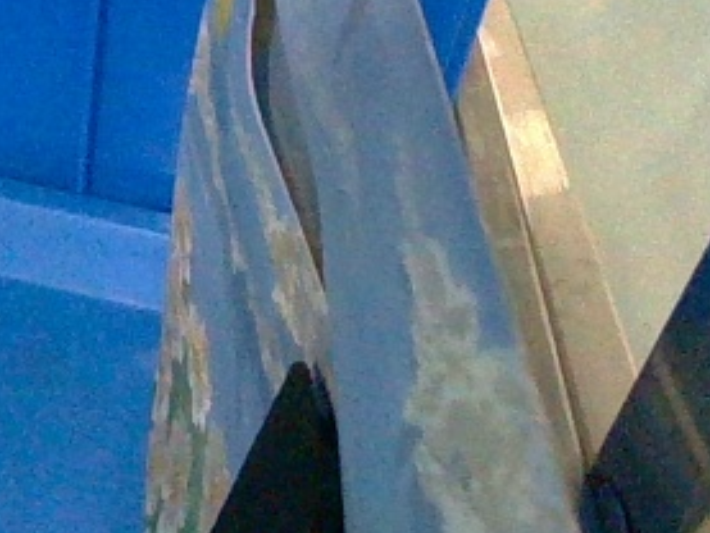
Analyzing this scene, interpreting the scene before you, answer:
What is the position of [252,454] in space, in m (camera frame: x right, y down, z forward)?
(-0.008, 0.015, 0.083)

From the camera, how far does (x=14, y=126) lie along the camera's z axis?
37.0 centimetres

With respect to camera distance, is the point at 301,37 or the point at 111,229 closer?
the point at 301,37

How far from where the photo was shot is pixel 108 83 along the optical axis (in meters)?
0.358

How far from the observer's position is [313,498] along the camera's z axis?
0.080 metres

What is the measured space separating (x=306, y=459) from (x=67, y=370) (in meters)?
0.283

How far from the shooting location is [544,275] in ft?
1.387

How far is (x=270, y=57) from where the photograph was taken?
11.0 cm

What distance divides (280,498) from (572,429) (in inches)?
11.07

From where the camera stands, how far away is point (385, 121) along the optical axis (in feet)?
0.262

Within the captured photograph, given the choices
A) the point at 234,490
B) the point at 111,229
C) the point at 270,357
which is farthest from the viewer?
the point at 111,229

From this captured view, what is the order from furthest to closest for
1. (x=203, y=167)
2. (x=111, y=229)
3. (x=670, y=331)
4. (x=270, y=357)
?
(x=111, y=229)
(x=670, y=331)
(x=203, y=167)
(x=270, y=357)

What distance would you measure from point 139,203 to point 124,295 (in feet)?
0.117

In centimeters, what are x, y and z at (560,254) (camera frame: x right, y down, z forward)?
(8.4, -0.6, 44.1)

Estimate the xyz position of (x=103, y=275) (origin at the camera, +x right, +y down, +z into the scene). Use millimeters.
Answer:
(-93, 3, 378)

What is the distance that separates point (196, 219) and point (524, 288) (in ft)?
0.867

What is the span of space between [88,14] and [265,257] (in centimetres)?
25.6

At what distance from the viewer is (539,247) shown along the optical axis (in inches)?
17.22

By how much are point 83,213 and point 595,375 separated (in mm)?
193

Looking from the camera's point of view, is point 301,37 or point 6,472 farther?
point 6,472

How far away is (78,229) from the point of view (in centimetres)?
37.4

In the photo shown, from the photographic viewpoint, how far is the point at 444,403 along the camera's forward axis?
0.074 m
